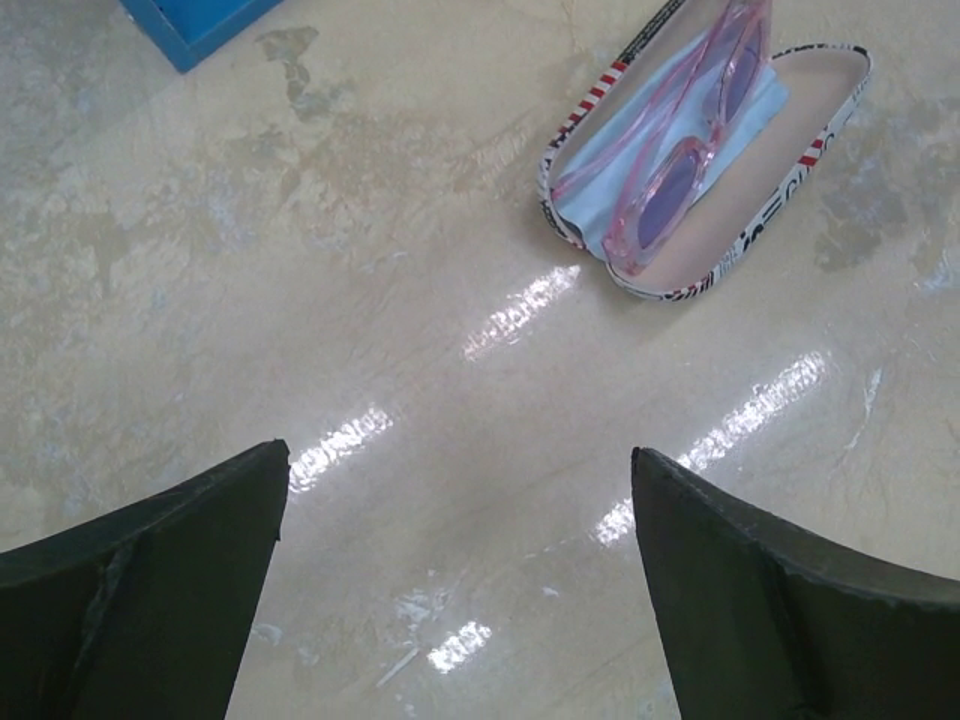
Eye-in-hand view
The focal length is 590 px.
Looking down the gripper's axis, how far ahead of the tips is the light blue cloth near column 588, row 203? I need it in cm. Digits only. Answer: 16.7
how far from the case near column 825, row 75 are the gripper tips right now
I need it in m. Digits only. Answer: 0.290
